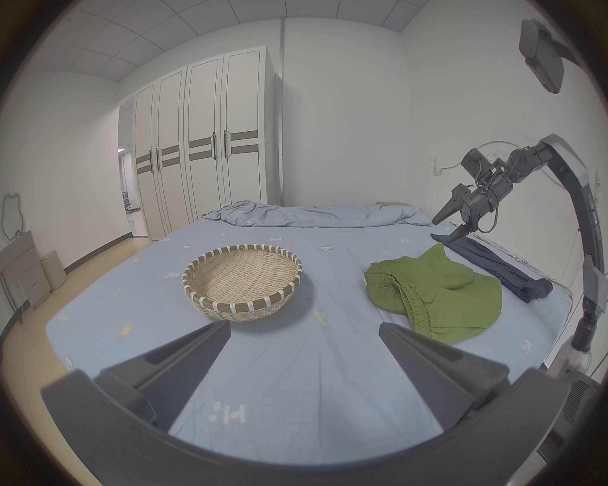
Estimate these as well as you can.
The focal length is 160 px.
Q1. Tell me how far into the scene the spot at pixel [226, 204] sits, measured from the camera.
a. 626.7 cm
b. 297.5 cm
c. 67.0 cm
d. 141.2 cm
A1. d

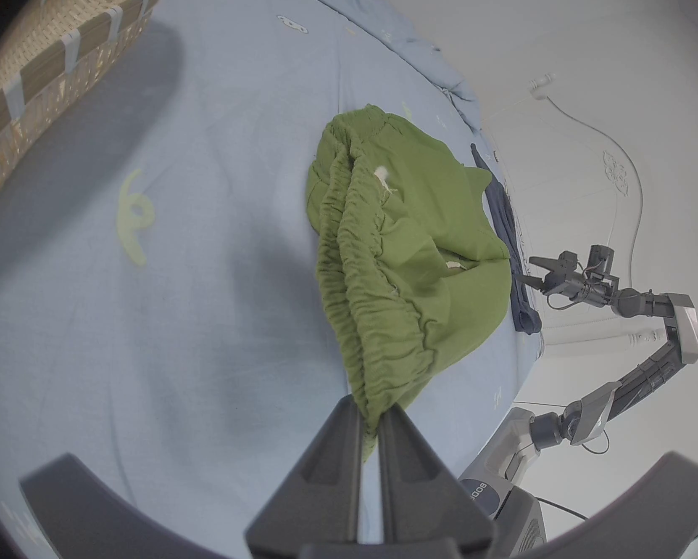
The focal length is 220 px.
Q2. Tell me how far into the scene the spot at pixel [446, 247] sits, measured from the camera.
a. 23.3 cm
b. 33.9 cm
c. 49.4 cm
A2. a

